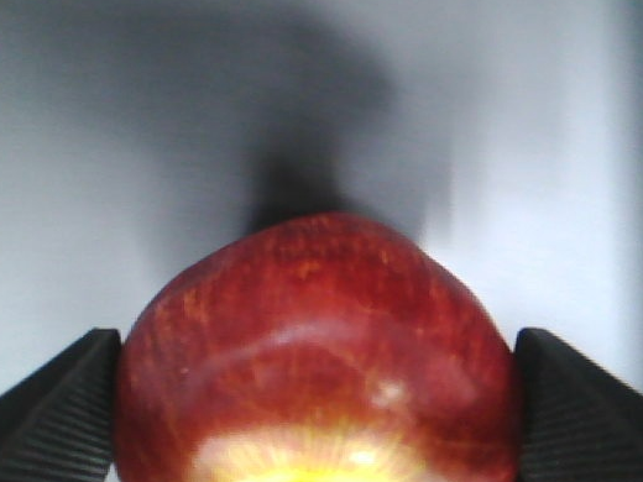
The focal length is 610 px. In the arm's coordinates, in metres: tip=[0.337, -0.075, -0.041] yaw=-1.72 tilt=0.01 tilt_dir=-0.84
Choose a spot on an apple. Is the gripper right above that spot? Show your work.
Apple: at (317, 386)
Where the gripper would land: (319, 374)
Error right in the image ≈ -0.001 m
Error up in the image ≈ 0.015 m
Image right, in the arm's axes = (cos(yaw), sin(yaw)) = (cos(-1.72), sin(-1.72)) = (-0.149, -0.989)
Image up, in the arm's axes = (-sin(yaw), cos(yaw)) = (0.989, -0.149)
Move = error right × image right + error up × image up = -0.001 × (-0.149, -0.989) + 0.015 × (0.989, -0.149) = (0.015, -0.001) m
Target = tip + move = (0.337, -0.075) + (0.015, -0.001) = (0.352, -0.076) m
Distance to move = √(0.015² + (-0.001)²) = 0.015 m
Lined up (within 0.02 m)? 0.015 < 0.02, so yes
